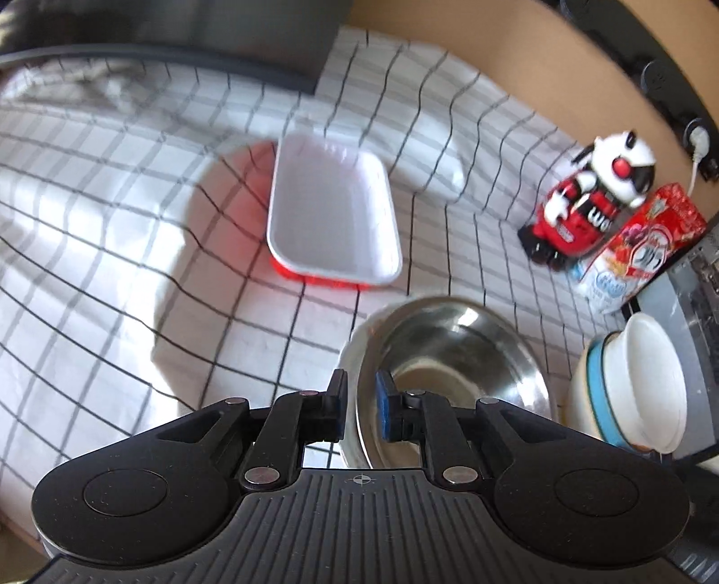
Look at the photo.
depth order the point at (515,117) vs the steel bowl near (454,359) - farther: the point at (515,117)
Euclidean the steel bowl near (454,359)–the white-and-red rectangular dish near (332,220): 179 mm
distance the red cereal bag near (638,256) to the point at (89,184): 661 mm
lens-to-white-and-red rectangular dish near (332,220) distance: 335 mm
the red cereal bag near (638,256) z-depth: 363 mm
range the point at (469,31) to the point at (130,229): 417 mm
